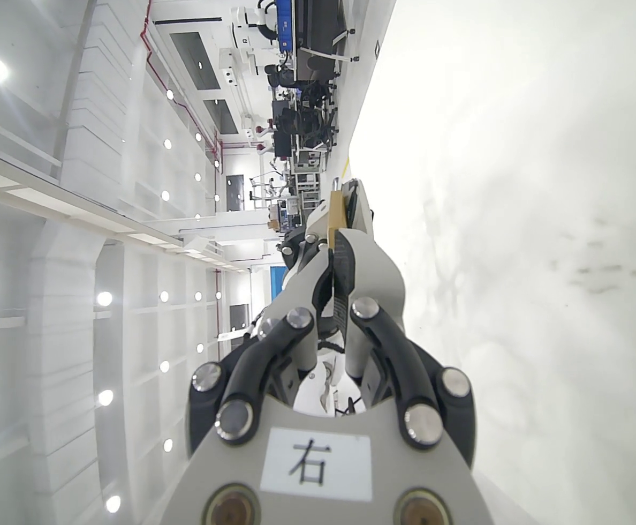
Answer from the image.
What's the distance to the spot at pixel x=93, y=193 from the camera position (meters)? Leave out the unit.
2.89
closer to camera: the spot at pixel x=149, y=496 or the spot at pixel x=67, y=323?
spot at pixel x=67, y=323
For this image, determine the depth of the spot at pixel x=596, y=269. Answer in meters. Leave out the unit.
0.13
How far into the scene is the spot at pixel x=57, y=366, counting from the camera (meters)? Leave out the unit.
2.61
